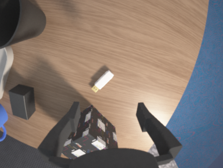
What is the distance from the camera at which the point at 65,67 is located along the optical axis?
0.759 ft

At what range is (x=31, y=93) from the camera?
0.234 m

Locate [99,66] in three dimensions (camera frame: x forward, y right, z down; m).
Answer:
(0.237, -0.023, -0.034)

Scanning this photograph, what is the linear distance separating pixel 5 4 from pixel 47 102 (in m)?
0.229

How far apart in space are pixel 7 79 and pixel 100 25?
0.886 ft

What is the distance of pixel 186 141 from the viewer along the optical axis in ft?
5.266

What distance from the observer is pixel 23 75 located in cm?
22.9

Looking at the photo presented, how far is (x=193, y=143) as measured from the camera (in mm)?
1671

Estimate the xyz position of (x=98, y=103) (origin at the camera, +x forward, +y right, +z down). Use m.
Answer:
(0.266, -0.028, 0.043)

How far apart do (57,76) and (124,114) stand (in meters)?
0.174

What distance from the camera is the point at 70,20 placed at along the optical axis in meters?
0.199

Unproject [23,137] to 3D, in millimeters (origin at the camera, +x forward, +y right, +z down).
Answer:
(301, -287, 189)

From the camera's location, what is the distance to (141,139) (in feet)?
1.060

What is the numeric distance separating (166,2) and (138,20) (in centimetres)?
8.0

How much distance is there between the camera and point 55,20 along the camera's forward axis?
0.641ft

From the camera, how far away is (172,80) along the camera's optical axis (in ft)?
0.861
